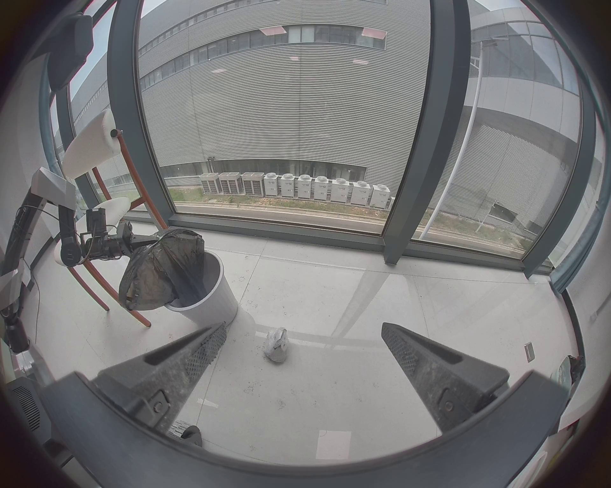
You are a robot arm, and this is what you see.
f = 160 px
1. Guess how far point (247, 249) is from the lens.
Point (247, 249) sits about 85 cm away.
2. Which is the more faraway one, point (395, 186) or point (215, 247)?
Point (215, 247).
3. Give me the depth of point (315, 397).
40 cm from the camera.
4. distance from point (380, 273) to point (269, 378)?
Around 66 cm, point to point.
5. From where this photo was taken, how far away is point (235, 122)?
The depth is 60 cm.
